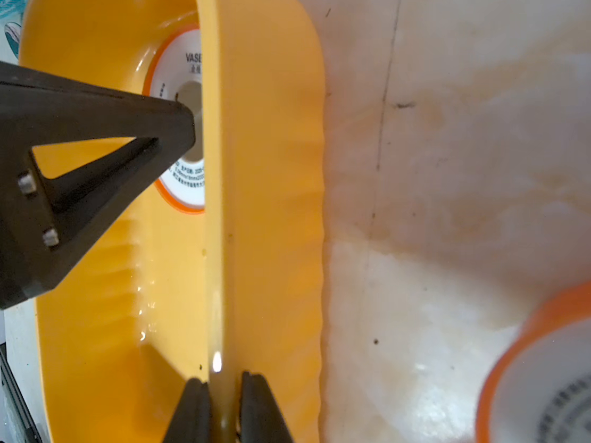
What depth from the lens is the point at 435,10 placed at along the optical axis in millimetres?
107

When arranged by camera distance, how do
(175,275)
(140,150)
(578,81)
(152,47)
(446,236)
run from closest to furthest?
(578,81) → (446,236) → (140,150) → (152,47) → (175,275)

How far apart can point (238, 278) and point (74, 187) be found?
8.0 cm

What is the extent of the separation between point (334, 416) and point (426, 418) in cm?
3.6

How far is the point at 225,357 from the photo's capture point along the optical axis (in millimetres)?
91

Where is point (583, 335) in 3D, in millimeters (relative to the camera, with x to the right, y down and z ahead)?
(53, 20, 81)

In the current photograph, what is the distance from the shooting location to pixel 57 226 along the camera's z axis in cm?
11.5

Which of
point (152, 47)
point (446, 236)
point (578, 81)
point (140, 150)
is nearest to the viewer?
point (578, 81)

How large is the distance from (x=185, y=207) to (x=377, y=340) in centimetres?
10.7

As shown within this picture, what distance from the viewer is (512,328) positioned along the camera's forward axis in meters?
0.110

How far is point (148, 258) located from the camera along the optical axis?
21.1 centimetres

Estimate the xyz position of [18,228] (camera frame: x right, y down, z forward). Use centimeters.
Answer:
(-8.9, 0.2, 10.0)

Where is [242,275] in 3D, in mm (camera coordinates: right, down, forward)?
(-15, 13, 97)

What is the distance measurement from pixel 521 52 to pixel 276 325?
9.3 cm

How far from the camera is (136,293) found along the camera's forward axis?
0.219 meters

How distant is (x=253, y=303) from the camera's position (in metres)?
0.102

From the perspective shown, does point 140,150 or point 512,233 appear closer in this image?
point 512,233

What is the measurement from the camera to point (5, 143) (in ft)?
0.290

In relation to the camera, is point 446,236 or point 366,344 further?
point 366,344

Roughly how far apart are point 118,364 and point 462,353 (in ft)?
0.648

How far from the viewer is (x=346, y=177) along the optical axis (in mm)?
131

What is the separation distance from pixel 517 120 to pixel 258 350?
88 mm

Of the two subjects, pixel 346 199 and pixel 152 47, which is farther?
pixel 152 47
